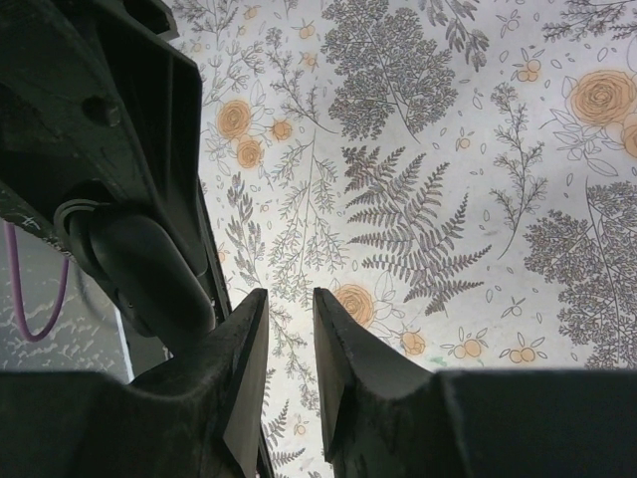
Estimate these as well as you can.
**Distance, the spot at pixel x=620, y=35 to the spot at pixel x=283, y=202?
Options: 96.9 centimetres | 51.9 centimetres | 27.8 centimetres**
27.8 centimetres

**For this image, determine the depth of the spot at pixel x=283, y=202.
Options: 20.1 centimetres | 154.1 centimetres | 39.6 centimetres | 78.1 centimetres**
39.6 centimetres

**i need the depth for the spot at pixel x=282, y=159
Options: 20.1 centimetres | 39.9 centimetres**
39.9 centimetres

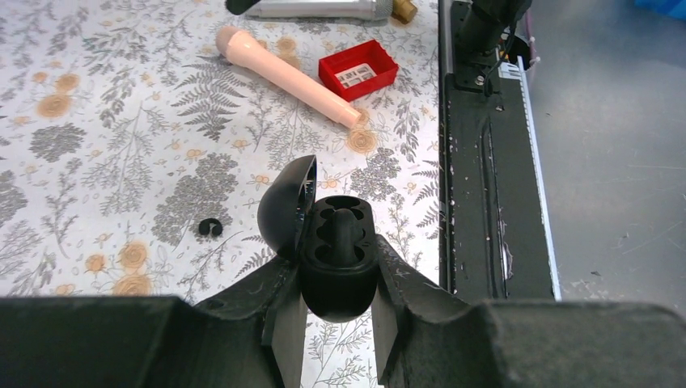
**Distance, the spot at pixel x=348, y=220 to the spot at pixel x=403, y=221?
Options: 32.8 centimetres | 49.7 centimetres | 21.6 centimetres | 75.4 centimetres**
32.8 centimetres

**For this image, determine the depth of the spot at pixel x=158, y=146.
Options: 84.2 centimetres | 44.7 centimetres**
44.7 centimetres

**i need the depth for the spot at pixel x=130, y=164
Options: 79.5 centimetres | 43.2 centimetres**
43.2 centimetres

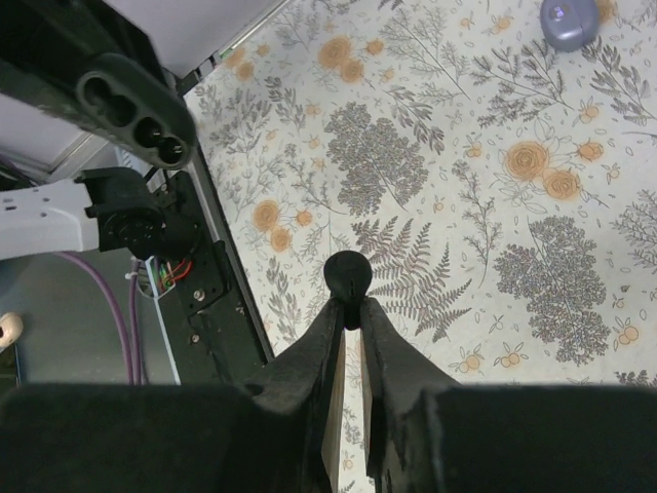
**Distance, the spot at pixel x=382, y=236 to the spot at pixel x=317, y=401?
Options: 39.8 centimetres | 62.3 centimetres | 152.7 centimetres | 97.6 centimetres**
39.8 centimetres

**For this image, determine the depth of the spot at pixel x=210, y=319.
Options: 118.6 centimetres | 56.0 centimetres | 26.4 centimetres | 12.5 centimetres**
56.0 centimetres

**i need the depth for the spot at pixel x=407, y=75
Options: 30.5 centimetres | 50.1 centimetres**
50.1 centimetres

